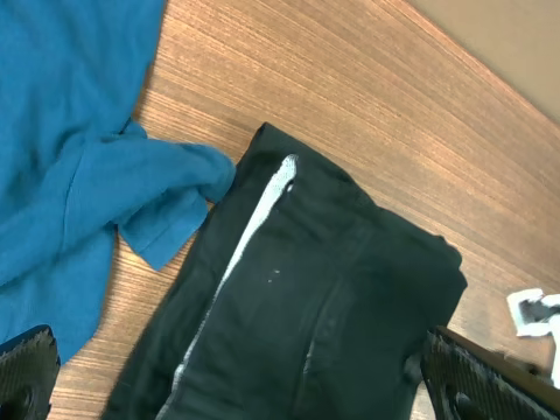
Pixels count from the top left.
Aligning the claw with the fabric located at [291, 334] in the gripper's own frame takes 4.2 cm right and 16.8 cm down.
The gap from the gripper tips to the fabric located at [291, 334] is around 24.8 cm.
